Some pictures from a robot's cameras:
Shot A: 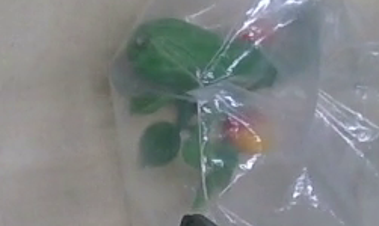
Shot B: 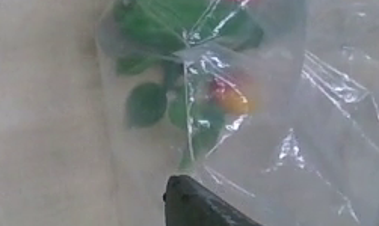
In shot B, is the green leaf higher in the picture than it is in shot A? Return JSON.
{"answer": "yes"}

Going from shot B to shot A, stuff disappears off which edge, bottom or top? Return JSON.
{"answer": "bottom"}

